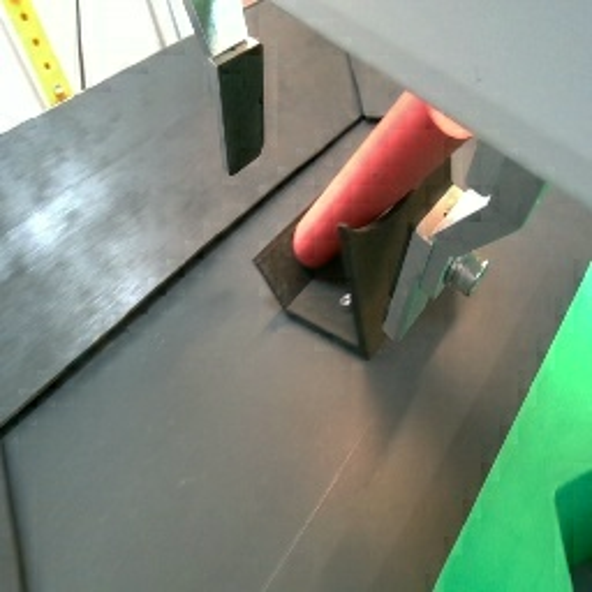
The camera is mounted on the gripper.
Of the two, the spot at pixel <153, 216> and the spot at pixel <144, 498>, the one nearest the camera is the spot at pixel <144, 498>.
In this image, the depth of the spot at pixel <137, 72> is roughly 43.3 centimetres.
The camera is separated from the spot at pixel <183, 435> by 24.2 centimetres.
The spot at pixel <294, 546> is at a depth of 17.5 centimetres.
